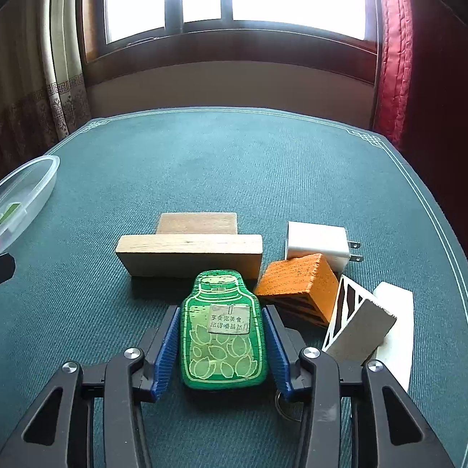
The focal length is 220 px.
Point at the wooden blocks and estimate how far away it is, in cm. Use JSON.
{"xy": [189, 252], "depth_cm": 12.3}
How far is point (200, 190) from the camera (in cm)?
20.8
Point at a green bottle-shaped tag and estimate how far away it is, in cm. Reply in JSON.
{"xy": [222, 331], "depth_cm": 10.2}
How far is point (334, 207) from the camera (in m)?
0.19
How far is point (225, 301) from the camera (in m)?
0.11
